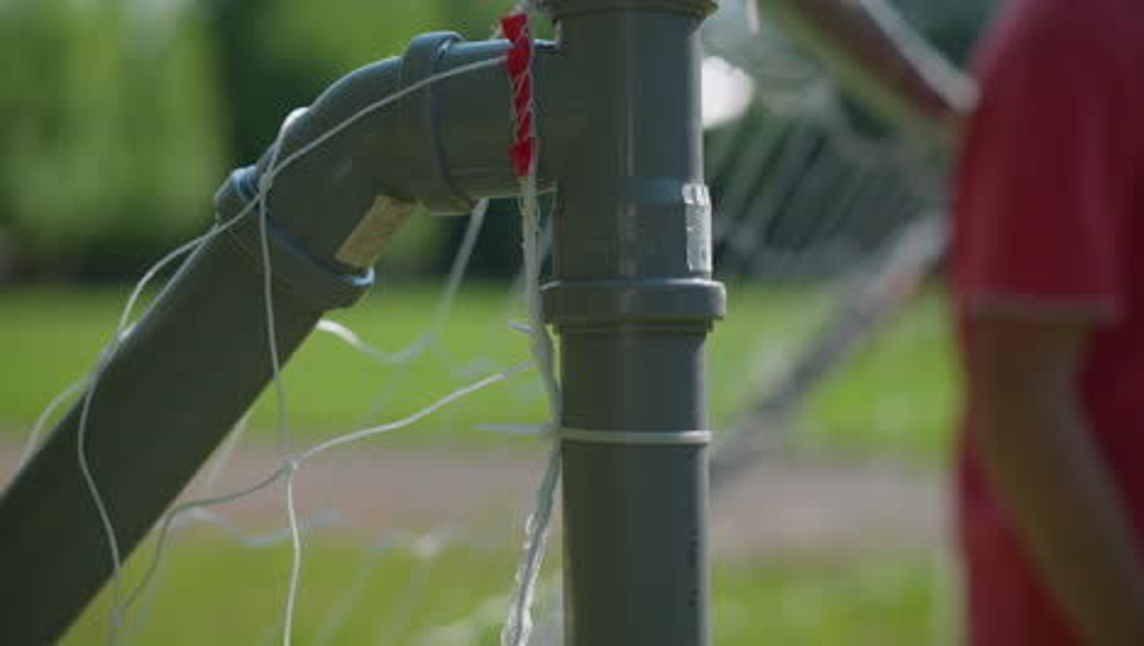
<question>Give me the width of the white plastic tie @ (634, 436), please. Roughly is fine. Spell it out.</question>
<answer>Four millimetres.</answer>
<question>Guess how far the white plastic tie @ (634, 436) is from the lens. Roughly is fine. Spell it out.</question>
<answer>Five hundred fifty-three millimetres.</answer>
